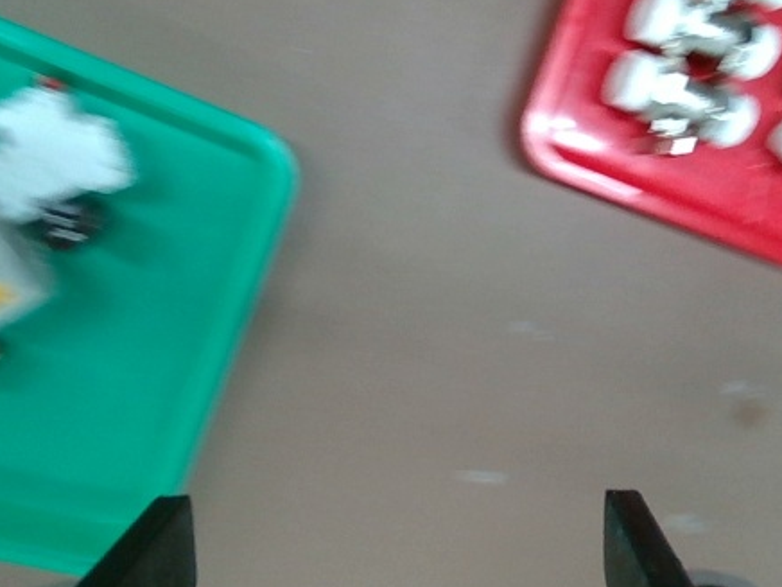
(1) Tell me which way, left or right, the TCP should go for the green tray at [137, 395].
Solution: left
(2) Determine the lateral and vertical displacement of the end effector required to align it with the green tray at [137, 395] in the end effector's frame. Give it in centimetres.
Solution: left: 20.7 centimeters; down: 7.3 centimeters
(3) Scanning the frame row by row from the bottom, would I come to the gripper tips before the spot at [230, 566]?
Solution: no
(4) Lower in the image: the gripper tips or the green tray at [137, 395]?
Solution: the gripper tips
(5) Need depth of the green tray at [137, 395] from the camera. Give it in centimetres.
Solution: 48.5 centimeters
